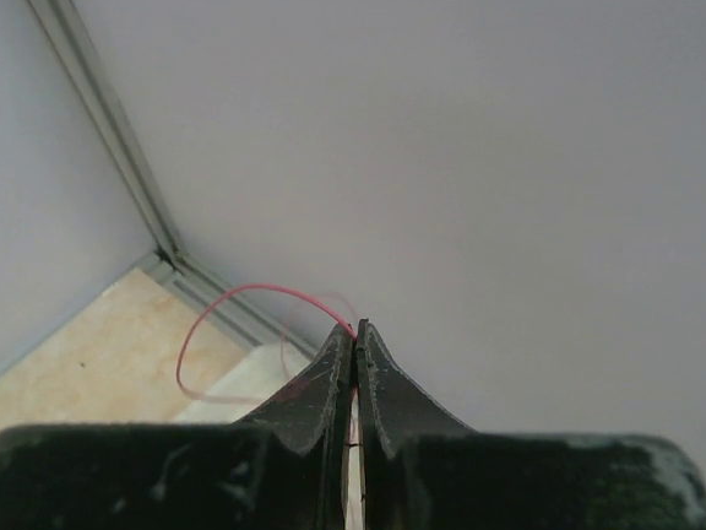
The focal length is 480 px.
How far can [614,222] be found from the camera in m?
0.27

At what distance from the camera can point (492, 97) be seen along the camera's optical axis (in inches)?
10.37

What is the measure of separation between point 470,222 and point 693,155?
142mm

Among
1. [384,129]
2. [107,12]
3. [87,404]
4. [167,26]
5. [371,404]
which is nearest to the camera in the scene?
[371,404]

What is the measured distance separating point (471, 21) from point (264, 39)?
0.539 ft

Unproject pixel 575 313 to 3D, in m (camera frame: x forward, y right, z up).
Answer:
(0.327, 0.154, -0.034)

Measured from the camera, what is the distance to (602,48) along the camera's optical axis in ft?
0.70

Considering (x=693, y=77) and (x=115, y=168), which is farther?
(x=115, y=168)

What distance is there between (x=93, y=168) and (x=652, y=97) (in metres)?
0.60

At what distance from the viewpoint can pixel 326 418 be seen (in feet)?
0.26

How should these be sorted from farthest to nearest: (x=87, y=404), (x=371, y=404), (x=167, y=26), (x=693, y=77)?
1. (x=87, y=404)
2. (x=167, y=26)
3. (x=693, y=77)
4. (x=371, y=404)

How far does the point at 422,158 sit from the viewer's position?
1.066ft

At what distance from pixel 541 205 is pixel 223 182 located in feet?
1.16

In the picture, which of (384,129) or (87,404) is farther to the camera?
(87,404)

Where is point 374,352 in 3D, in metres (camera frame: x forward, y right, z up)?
(0.114, 0.005, -0.021)

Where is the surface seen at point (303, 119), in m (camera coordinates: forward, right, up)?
(0.375, -0.038, 0.113)

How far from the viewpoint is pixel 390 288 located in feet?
1.49

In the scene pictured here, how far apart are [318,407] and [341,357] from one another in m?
0.03

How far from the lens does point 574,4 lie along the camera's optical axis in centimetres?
21.0

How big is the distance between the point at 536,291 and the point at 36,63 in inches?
20.67

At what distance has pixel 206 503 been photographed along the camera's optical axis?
0.03 meters

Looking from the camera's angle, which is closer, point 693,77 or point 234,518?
point 234,518

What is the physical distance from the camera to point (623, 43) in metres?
0.21
